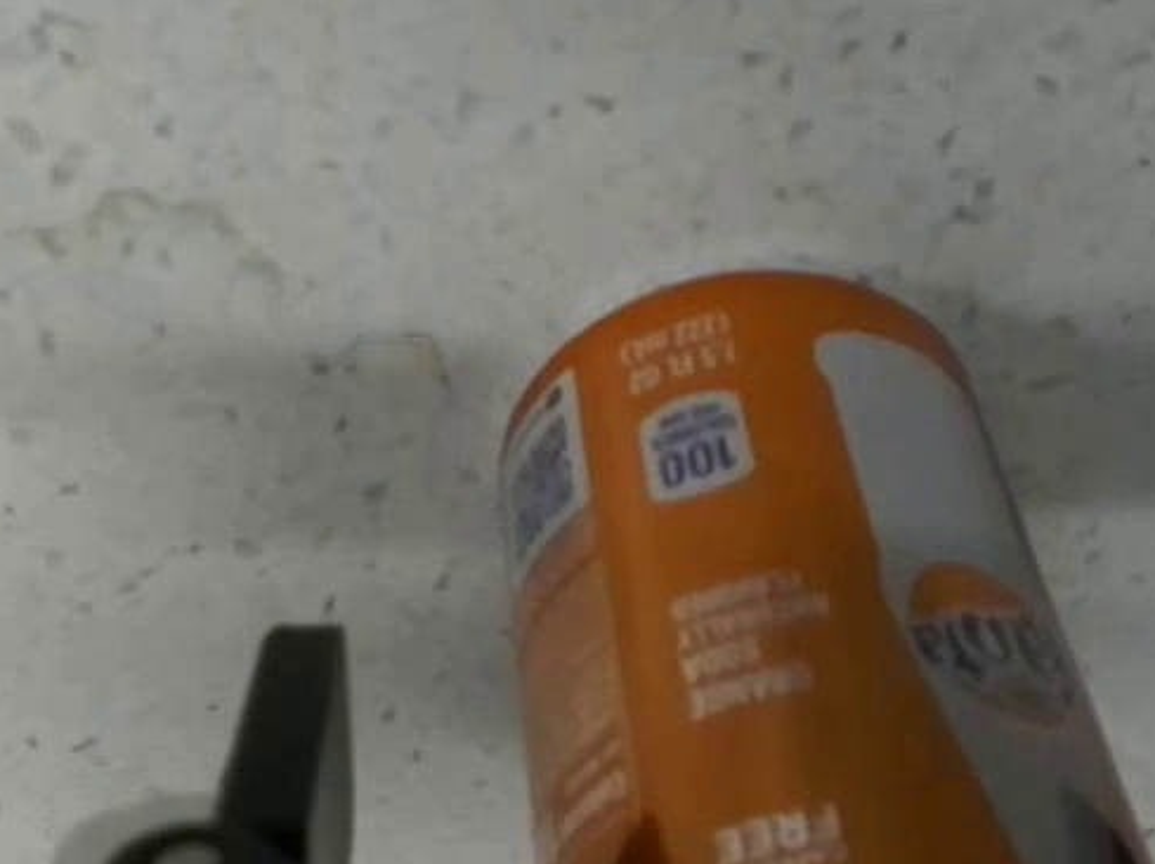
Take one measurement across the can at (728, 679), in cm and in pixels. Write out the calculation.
Physical size ≈ 5.3 cm
Edges: (522, 699), (1065, 647)
Size in the image = √((1065 - 522)² + (699 - 647)²) = 545 px
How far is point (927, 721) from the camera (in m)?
0.148
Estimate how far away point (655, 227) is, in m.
0.189
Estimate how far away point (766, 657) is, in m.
0.154
